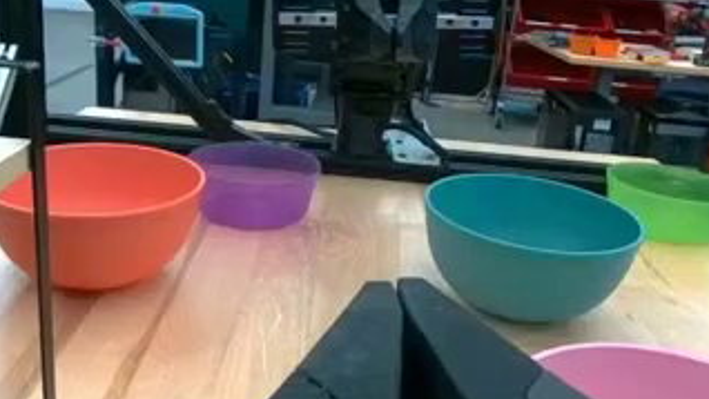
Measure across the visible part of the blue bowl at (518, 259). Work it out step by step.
Real span ~ 12.5 cm
Edge pixels: (428, 230), (625, 269)
Apparent span = sqrt((625 - 428)**2 + (269 - 230)**2) = 201 px
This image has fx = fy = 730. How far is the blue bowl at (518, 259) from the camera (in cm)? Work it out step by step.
Depth = focal length * real span / apparent span = 730 * 12.5 / 201 = 45.4 cm
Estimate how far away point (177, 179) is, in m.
0.539
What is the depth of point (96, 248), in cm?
43.8
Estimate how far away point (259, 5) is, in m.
2.816
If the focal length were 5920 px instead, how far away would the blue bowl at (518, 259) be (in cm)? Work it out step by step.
Depth = focal length * real span / apparent span = 5920 * 12.5 / 201 = 368.2 cm
